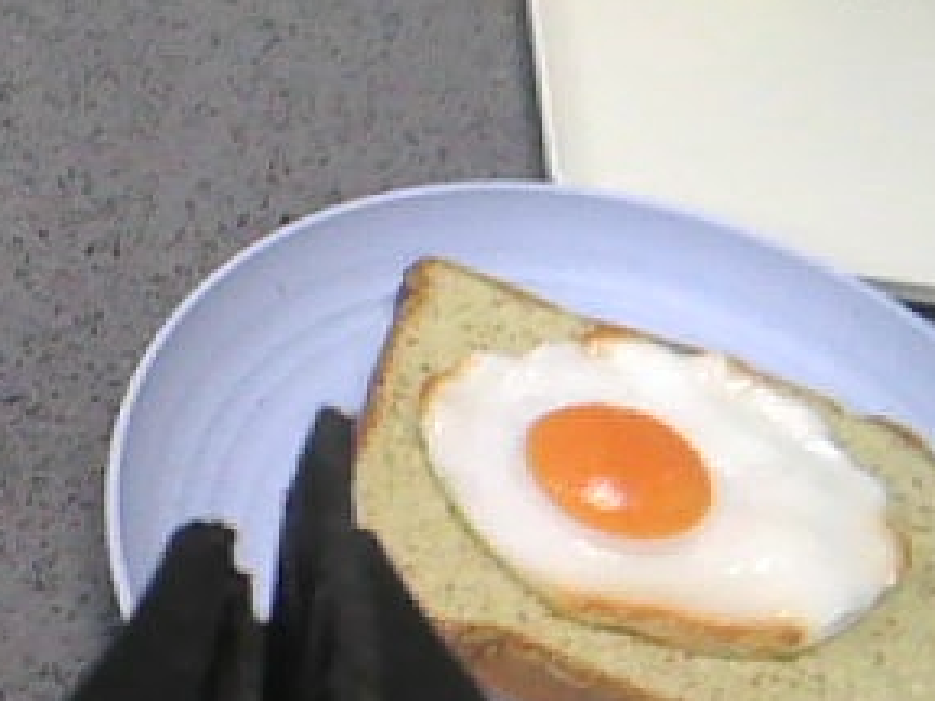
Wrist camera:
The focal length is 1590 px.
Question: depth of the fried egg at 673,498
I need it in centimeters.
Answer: 34.0 centimeters.

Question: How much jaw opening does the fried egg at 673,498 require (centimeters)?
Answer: 10.3 centimeters.

